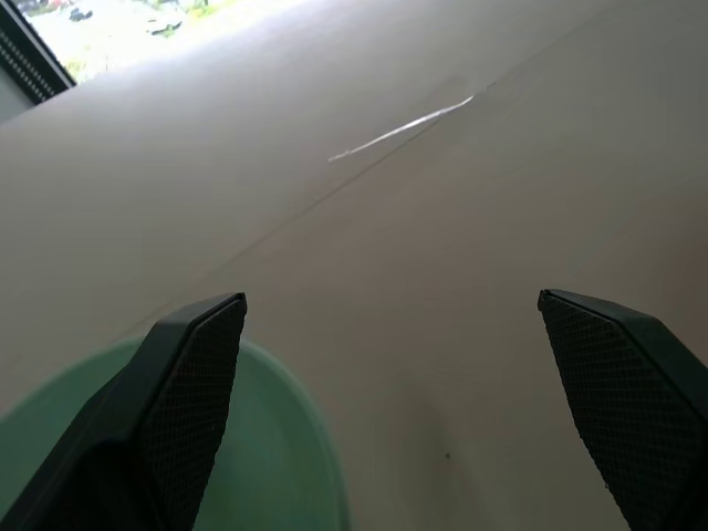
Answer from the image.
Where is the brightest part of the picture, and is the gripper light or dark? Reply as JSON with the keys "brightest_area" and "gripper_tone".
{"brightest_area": "upper left", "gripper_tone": "dark"}
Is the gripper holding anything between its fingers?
No, the gripper's fingers are open with nothing held between them.
What's the distance to the pale scratch at x=404, y=127 from the camera position?
Somewhere near 285 millimeters.
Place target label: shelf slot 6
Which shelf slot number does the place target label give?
The label gives shelf slot 6.
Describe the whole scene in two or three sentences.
Two dark, textured gripper fingers reach in over a plain, pale beige surface. A smooth green rounded object is partly hidden behind the left finger, and a thin white streak lies along a faint line on the surface. A bright area that looks like an outdoor view shows in the upper left corner.
